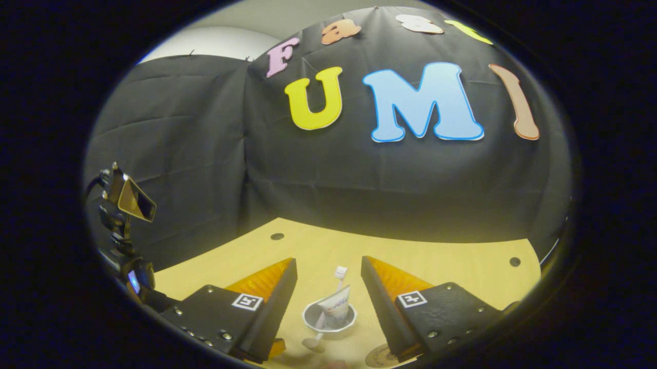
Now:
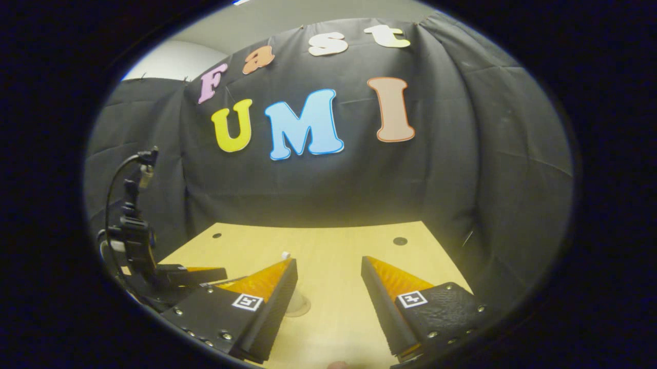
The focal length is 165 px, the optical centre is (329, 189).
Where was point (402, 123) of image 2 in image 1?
[530, 119]
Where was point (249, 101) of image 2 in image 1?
[338, 69]
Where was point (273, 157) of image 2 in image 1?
[376, 137]
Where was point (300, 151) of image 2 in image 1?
[420, 133]
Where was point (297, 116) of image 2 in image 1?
[414, 87]
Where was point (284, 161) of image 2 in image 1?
[392, 145]
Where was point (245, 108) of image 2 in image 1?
[332, 77]
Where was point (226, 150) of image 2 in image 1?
[303, 128]
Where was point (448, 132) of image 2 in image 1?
out of view
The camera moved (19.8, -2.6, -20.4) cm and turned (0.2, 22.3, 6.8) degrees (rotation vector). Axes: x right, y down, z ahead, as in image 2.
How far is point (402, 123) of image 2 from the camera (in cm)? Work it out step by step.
In image 1: (530, 119)
Lens distortion: too large to triangulate
Estimated depth: about 53.8 cm
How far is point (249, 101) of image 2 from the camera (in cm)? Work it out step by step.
In image 1: (338, 69)
Lens distortion: too large to triangulate
Estimated depth: about 67.6 cm
